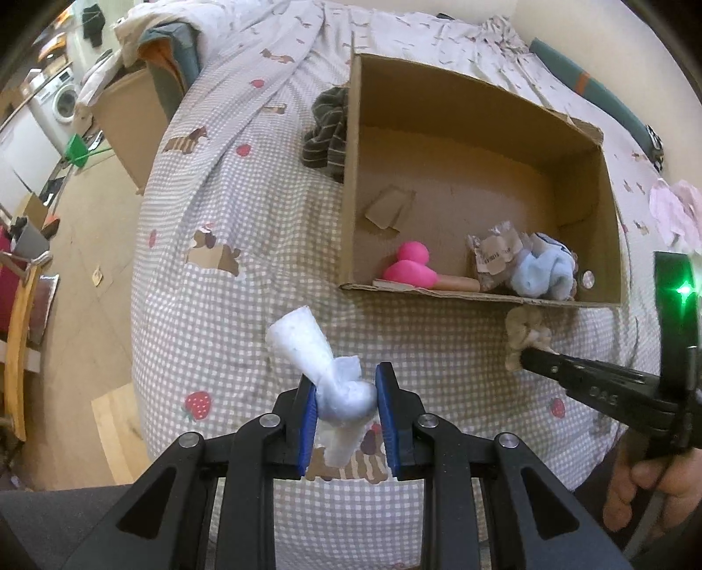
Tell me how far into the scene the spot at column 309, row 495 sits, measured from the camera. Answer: It's 0.157 m away.
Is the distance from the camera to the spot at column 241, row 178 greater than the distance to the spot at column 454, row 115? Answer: yep
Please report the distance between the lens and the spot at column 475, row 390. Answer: Estimated at 0.208 m.
